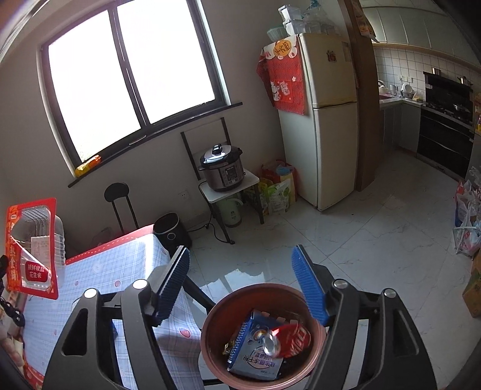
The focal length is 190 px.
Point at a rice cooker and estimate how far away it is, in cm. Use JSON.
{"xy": [221, 165], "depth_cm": 115.5}
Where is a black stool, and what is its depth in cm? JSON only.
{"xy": [117, 190], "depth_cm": 110.2}
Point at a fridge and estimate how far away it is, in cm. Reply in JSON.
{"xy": [321, 140], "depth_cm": 110.7}
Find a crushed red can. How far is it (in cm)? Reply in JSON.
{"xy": [286, 341], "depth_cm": 29.3}
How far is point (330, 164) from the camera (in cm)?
124.8
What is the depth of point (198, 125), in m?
1.35
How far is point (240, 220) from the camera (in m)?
1.64
